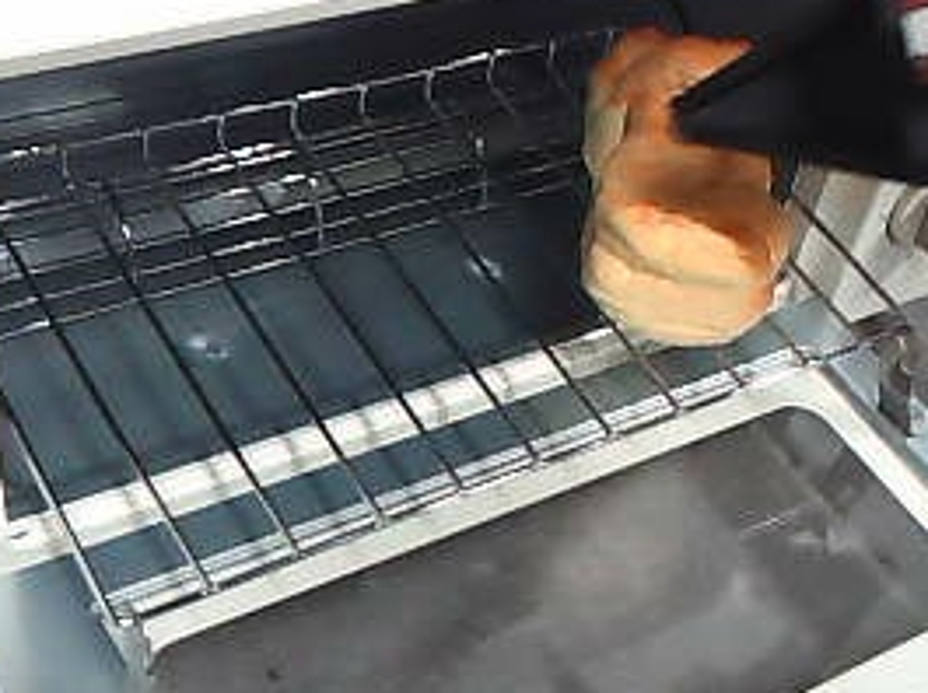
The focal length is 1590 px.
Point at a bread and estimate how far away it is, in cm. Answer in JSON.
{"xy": [691, 232], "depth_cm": 42.6}
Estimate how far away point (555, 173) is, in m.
0.59
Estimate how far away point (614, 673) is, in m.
0.46
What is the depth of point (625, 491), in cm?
51.0
